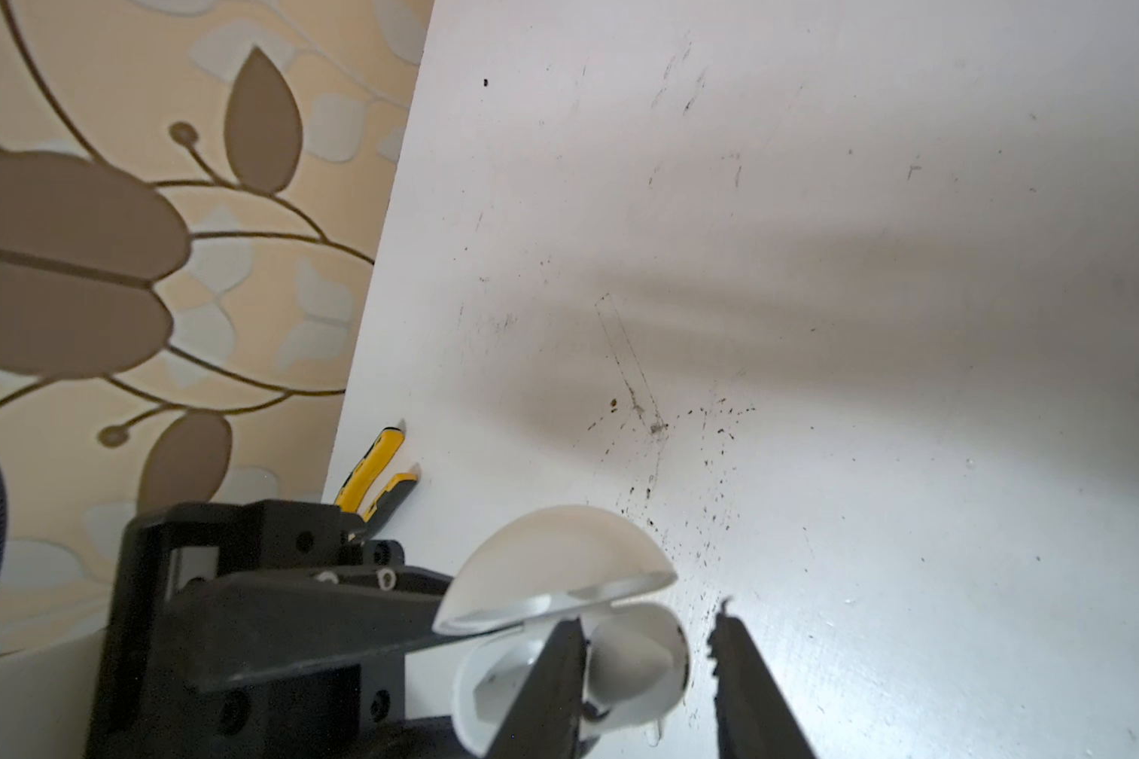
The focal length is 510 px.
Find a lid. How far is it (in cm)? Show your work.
Location: (571, 558)
Edge pixels: (448, 588), (648, 537)
Size in pixels = sqrt((648 - 448)**2 + (588 - 537)**2) = 206 px
Real size ~ 4.1 cm
Distance = focal length * real size / size in pixels = 510 * 4.1 / 206 = 10.2 cm
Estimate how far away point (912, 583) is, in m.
0.193
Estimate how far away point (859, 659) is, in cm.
19.9
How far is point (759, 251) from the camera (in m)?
0.247
